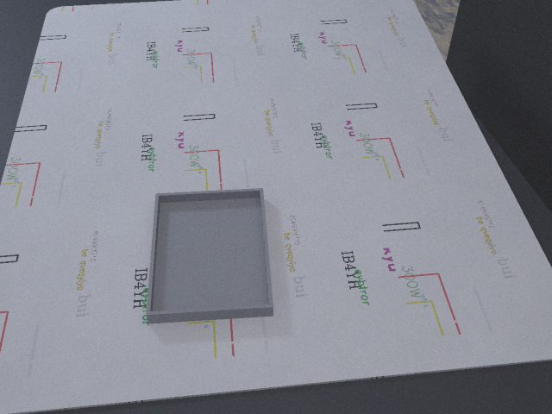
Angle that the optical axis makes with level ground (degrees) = 47
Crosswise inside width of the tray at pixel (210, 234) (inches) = 3.2
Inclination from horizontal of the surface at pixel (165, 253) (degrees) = 0
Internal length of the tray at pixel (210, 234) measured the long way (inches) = 4.3
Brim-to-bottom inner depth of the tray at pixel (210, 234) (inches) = 0.3
